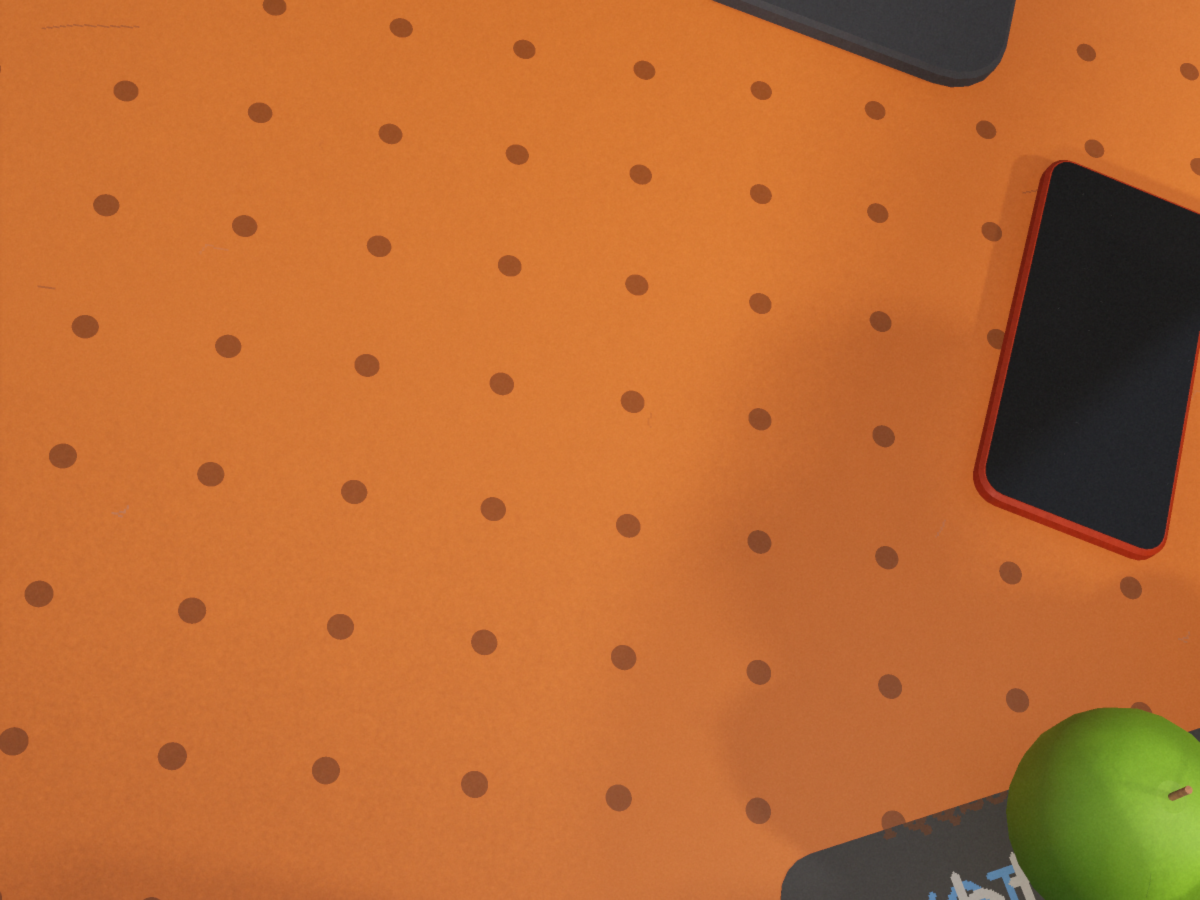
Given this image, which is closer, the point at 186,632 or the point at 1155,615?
the point at 186,632

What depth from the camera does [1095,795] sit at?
22.20 inches

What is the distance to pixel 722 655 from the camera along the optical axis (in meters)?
0.619

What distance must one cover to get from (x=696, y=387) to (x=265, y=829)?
0.218 metres

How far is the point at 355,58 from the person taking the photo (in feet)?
2.223

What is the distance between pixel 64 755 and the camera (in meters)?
0.556

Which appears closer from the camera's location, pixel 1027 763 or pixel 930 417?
pixel 1027 763

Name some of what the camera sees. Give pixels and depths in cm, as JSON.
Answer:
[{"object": "phone", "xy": [1096, 364], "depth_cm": 69.2}]

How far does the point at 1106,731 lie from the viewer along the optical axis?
57.7 cm

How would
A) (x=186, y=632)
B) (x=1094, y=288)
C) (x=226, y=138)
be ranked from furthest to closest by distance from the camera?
(x=1094, y=288) → (x=226, y=138) → (x=186, y=632)

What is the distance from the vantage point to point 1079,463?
673mm

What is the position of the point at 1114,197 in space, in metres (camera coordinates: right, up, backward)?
(0.205, 0.101, -0.725)

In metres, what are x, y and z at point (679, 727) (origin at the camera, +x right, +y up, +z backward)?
(0.026, -0.092, -0.605)

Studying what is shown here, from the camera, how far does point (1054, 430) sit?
0.676 meters

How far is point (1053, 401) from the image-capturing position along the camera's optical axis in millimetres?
681

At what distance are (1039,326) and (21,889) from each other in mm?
412

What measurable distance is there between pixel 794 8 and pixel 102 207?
281 millimetres

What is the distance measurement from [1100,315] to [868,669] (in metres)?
0.177
